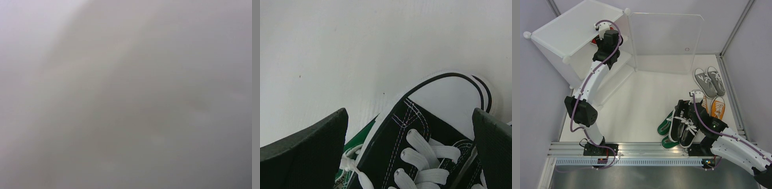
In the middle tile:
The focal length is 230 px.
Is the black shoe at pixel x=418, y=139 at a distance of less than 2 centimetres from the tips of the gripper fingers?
no
